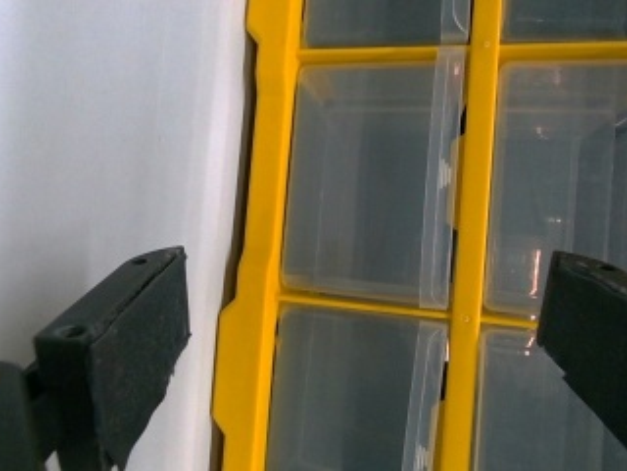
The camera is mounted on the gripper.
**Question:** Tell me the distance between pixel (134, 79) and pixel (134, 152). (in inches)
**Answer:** around 0.9in

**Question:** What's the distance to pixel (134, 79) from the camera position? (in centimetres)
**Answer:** around 13.7cm

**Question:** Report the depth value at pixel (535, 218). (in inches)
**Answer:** around 7.4in

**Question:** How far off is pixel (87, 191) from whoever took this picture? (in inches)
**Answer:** around 4.8in

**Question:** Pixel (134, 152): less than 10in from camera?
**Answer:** yes

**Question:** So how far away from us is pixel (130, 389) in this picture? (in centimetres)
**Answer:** around 7.1cm

